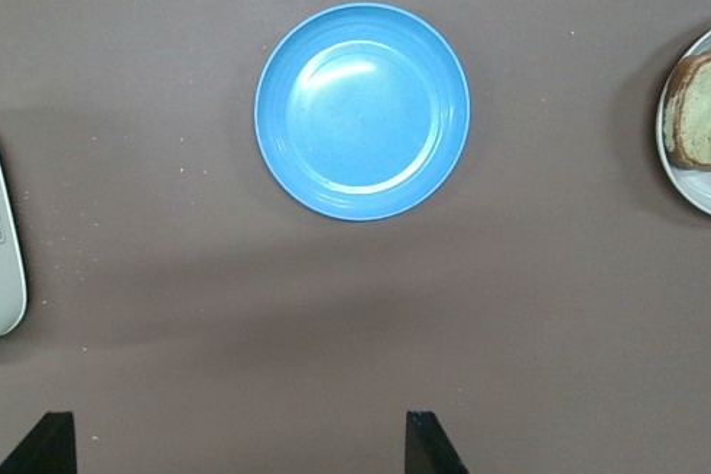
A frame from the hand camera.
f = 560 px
Query: Let's figure out how wide the blue plate is. Tell me briefly.
Result: Around 0.198 m, I'd say.
